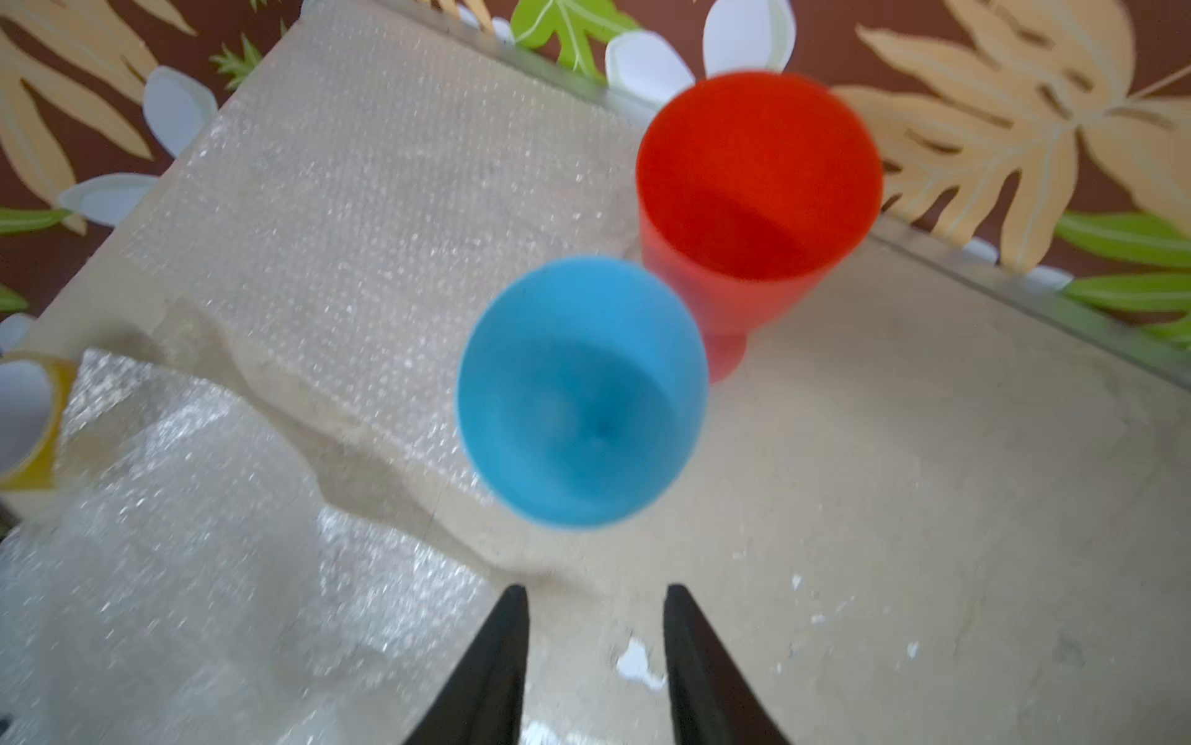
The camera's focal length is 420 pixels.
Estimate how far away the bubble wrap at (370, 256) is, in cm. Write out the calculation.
Physical size: about 30.8 cm
Edges: (296, 373), (496, 60)
Size in pixels = sqrt((496 - 296)^2 + (373 - 60)^2) = 371 px
Distance from the camera = focal length * physical size / size in pixels = 420 * 30.8 / 371 = 34.9 cm
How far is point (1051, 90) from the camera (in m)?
0.224
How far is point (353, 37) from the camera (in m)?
0.407
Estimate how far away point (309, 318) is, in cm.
33.7
